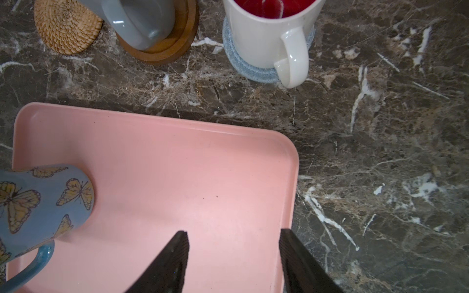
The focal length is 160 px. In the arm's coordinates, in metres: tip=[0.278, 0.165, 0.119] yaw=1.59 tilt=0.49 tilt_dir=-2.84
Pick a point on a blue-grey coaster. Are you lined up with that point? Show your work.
Blue-grey coaster: pixel (264, 75)
Going straight down, the gripper lands at: (245, 189)
Gap right in the picture ≈ 0.023 m
Gap up in the picture ≈ 0.127 m
Picture right, in the arm's axes = (cos(yaw), sin(yaw)) = (cos(1.59), sin(1.59)) = (-0.019, 1.000)
Picture up, in the arm's axes = (-sin(yaw), cos(yaw)) = (-1.000, -0.019)
Move = gap right · picture right + gap up · picture up = 0.023 · (-0.019, 1.000) + 0.127 · (-1.000, -0.019) = (-0.127, 0.021) m
New position = tip + move = (0.278, 0.165) + (-0.127, 0.021) = (0.151, 0.186) m
Length of the move = √((-0.127)² + 0.021²) = 0.129 m
Lined up (within 0.02 m)? 0.129 ≥ 0.02, so no
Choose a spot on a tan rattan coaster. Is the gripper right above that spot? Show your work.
Tan rattan coaster: pixel (67, 23)
Going straight down, the gripper lands at: (245, 189)
Gap right in the picture ≈ -0.241 m
Gap up in the picture ≈ 0.209 m
Picture right, in the arm's axes = (cos(yaw), sin(yaw)) = (cos(1.59), sin(1.59)) = (-0.019, 1.000)
Picture up, in the arm's axes = (-sin(yaw), cos(yaw)) = (-1.000, -0.019)
Move = gap right · picture right + gap up · picture up = -0.241 · (-0.019, 1.000) + 0.209 · (-1.000, -0.019) = (-0.204, -0.245) m
New position = tip + move = (0.278, 0.165) + (-0.204, -0.245) = (0.074, -0.080) m
Length of the move = √((-0.204)² + (-0.245)²) = 0.319 m
Lined up (within 0.02 m)? 0.319 ≥ 0.02, so no
